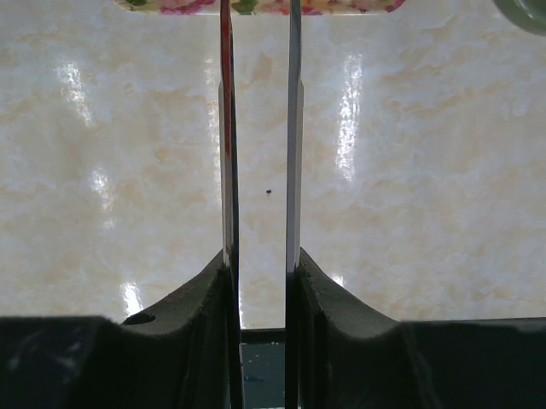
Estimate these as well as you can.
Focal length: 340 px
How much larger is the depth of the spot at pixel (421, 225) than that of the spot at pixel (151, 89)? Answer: approx. 6.5 cm
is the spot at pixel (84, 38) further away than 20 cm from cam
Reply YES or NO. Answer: YES
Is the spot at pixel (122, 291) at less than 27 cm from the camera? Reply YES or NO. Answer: NO
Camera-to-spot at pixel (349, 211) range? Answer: approx. 32.1 cm
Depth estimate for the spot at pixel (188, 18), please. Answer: approx. 24.5 cm
